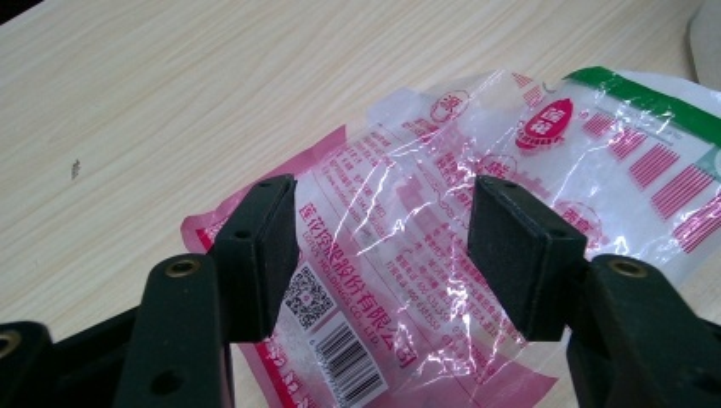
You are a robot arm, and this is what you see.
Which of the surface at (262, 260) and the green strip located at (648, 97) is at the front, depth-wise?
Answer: surface at (262, 260)
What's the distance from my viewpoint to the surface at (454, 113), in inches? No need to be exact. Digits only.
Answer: 7
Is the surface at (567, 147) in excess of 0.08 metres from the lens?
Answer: Yes.
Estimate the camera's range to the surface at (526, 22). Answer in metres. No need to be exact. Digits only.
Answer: 0.24
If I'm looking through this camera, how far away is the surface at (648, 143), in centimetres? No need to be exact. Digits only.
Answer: 14
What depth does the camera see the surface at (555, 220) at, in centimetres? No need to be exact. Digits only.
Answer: 8
